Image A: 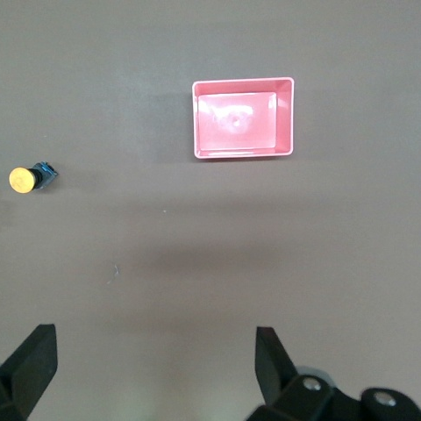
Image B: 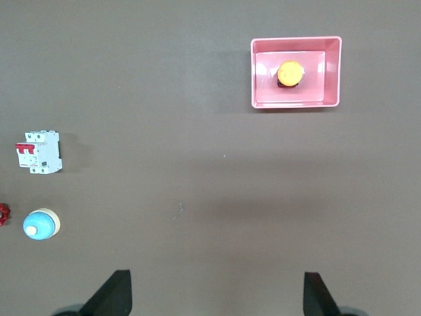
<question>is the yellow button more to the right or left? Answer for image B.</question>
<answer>right</answer>
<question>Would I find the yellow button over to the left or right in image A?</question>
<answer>left</answer>
